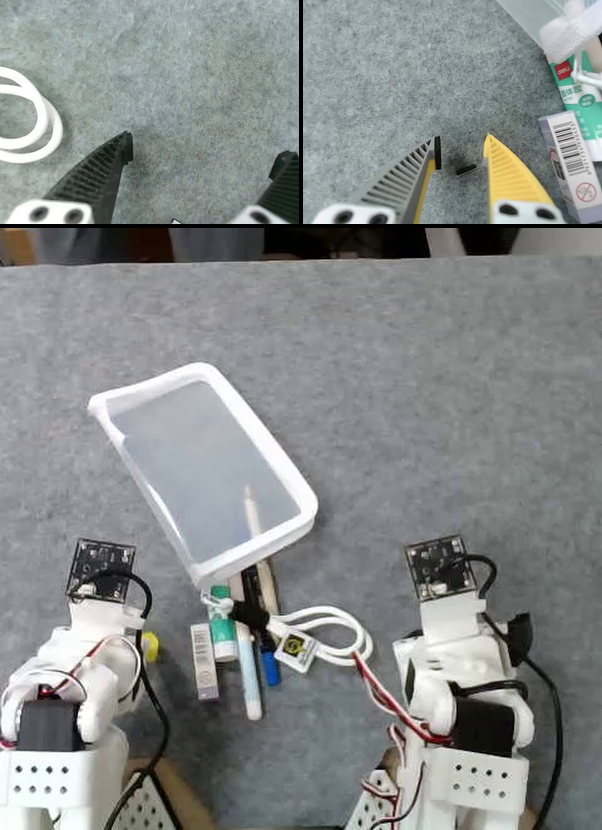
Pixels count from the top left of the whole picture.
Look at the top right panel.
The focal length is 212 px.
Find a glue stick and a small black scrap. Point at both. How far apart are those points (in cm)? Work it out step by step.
Glue stick: pixel (576, 91), depth ≈ 11.8 cm
Small black scrap: pixel (466, 170), depth ≈ 13.2 cm
Offset in the image plane ≈ 7.6 cm
Depth offset = 13.2 - 11.8 = 1.4 cm
Distance = sqrt(offset in the image plane^2 + depth offset^2) = sqrt(7.6^2 + 1.4^2) = 7.7 cm
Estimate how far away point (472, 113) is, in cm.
13.7
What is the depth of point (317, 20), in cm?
14.9
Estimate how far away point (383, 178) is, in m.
0.089
